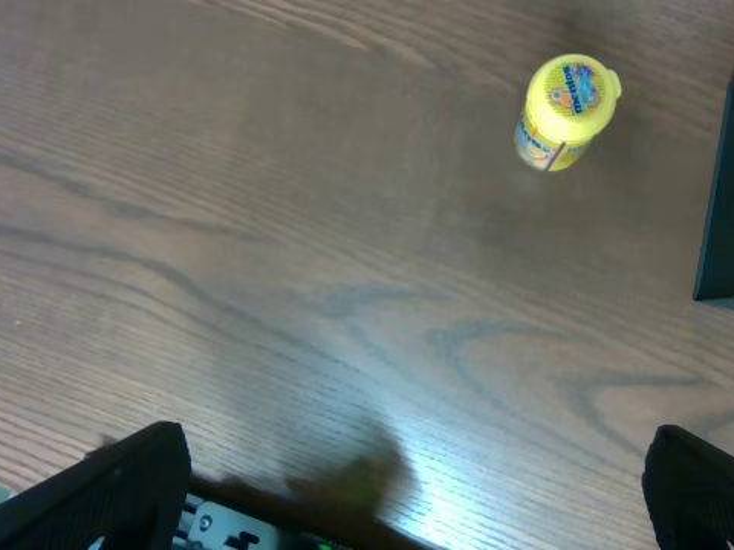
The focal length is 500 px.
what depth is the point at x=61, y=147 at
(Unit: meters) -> 0.459
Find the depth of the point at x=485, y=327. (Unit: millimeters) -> 387
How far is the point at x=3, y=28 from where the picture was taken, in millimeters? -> 480
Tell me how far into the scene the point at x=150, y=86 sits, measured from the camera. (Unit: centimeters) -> 45.2
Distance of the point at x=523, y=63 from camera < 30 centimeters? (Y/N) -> N
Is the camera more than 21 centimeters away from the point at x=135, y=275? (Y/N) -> Y
